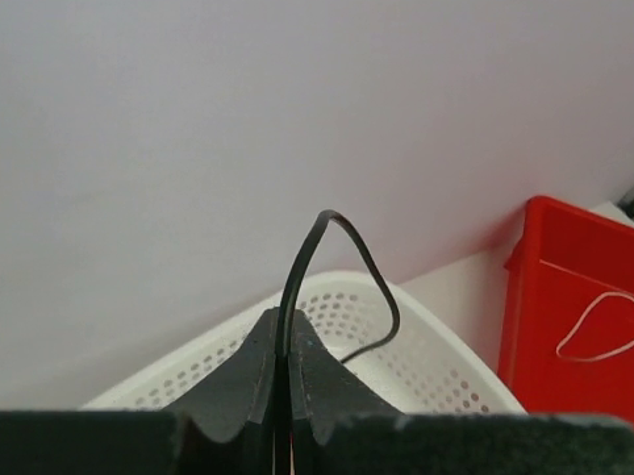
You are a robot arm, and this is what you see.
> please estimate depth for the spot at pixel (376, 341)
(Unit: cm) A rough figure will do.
46 cm or so.
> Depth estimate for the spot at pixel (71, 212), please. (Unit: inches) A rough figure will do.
Looks like 10 in.
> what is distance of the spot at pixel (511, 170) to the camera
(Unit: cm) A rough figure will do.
Looks like 49 cm.
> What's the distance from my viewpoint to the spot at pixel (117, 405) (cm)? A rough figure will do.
Looks like 34 cm.
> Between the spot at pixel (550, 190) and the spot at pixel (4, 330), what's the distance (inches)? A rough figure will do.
Estimated: 21 in.
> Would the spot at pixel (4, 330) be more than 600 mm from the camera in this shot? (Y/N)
N
